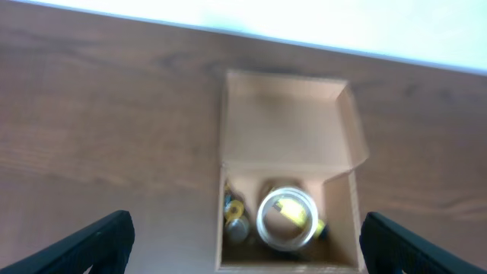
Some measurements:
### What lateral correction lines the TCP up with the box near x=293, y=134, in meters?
Approximately 0.07 meters to the right.

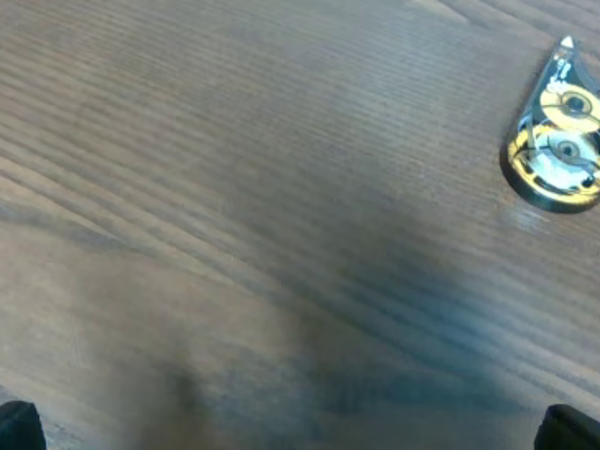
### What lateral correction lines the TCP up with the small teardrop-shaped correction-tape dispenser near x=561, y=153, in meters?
Approximately 0.11 meters to the right.

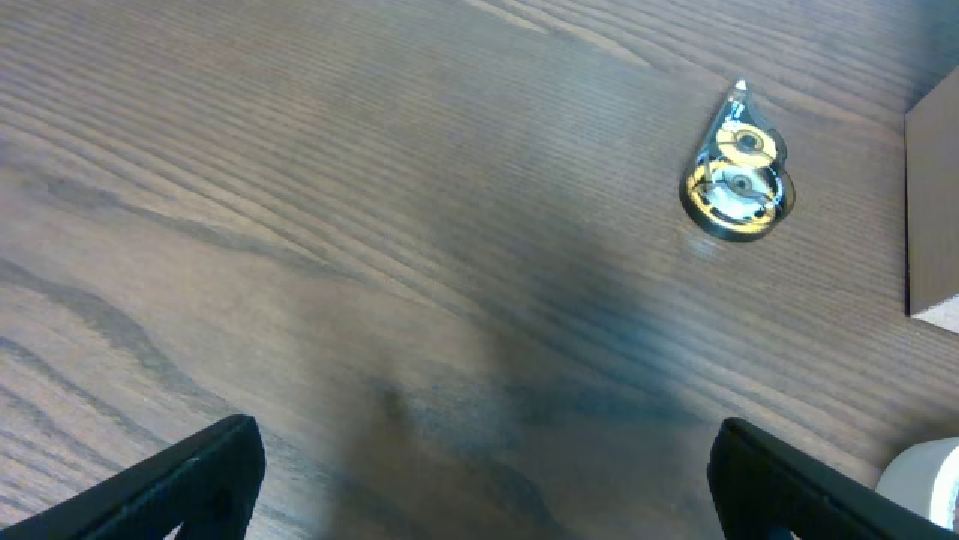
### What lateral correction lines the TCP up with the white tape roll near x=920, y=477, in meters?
Approximately 0.14 meters to the right.

